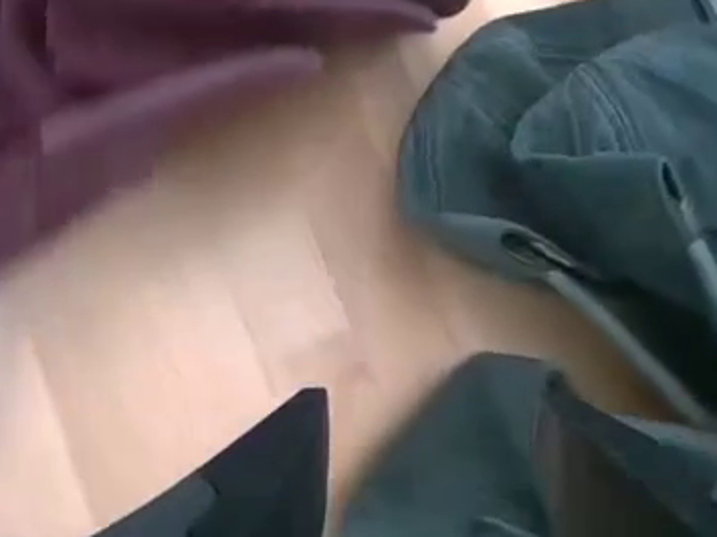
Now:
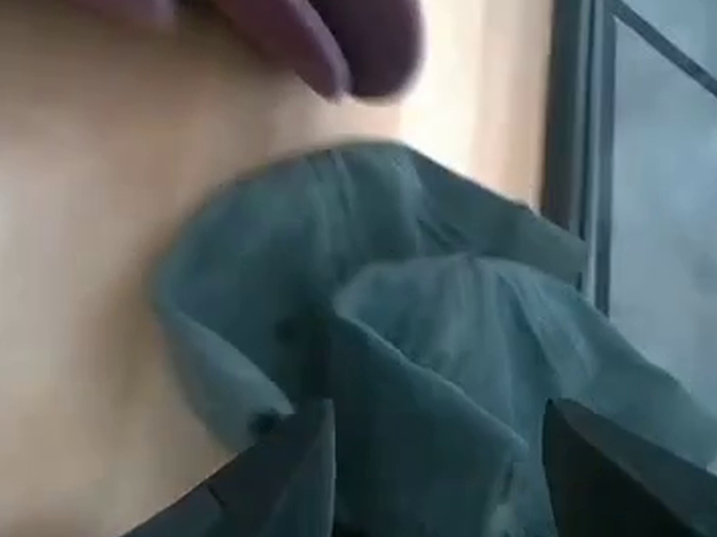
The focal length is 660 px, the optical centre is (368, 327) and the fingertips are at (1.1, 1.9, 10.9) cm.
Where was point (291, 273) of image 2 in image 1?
[476, 152]
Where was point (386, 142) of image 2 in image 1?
[484, 26]
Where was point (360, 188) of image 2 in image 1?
[486, 70]
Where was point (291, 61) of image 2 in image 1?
[396, 32]
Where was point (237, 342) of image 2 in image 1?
[469, 210]
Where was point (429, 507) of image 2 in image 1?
[641, 233]
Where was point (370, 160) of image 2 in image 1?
[479, 48]
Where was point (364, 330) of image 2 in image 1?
[537, 157]
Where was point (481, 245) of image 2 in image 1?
[598, 43]
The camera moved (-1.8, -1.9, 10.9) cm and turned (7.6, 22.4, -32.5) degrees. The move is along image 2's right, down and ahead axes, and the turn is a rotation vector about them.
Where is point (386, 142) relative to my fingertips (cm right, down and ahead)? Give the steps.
Same point in image 1: (484, 26)
Lens distortion: small, but the parallax is too slight for a reliable depth
Depth ≈ 27.8 cm
Right of the camera = (x − centre x) × depth ÷ focal length = (386 − 368) × 27.8 ÷ 660 = 0.8 cm
Down from the camera = (y − centre y) × depth ÷ focal length = (142 − 327) × 27.8 ÷ 660 = -7.8 cm
Offset = (right, down, depth) − fingertips = (0.8, -7.8, 27.8) − (1.1, 1.9, 10.9) = (-0.3, -9.7, 16.9) cm
Would closing now pinch that exact spot? no
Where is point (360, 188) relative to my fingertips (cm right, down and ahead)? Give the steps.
Same point in image 1: (486, 70)
Lens distortion: small, but the parallax is too slight for a reliable depth
Depth ≈ 26.0 cm
Right of the camera = (x − centre x) × depth ÷ focal length = (360 − 368) × 26.0 ÷ 660 = -0.3 cm
Down from the camera = (y − centre y) × depth ÷ focal length = (188 − 327) × 26.0 ÷ 660 = -5.5 cm
Offset = (right, down, depth) − fingertips = (-0.3, -5.5, 26.0) − (1.1, 1.9, 10.9) = (-1.4, -7.4, 15.1) cm
Would closing now pinch that exact spot? no
